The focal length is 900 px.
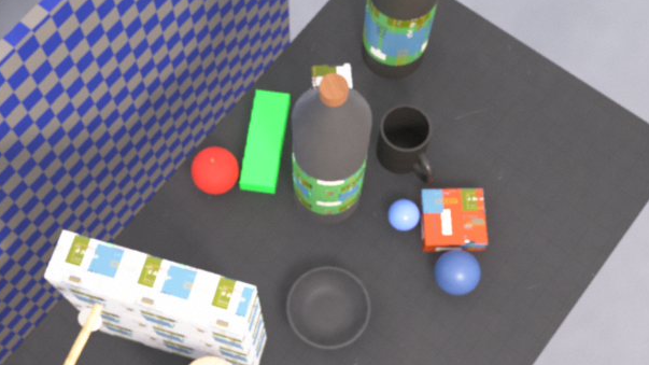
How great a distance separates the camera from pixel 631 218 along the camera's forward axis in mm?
1200

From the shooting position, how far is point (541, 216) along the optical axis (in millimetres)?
1198

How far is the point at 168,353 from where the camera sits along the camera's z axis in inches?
44.21

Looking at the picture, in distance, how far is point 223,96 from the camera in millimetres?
1710

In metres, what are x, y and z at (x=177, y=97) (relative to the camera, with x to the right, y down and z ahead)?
(-0.253, -0.146, 1.532)

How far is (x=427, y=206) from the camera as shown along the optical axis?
117.1 cm

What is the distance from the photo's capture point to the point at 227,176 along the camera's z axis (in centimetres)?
115.9

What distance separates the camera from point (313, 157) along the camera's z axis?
987mm

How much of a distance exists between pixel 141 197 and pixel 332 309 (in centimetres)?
65.0

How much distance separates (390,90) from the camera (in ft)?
4.13

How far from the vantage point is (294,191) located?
1.18 meters

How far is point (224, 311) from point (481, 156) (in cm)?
49.7

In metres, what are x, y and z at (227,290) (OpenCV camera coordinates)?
(-0.095, 0.106, 0.880)

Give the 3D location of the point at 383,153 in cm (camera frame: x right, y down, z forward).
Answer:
(7.7, -3.8, 118.2)
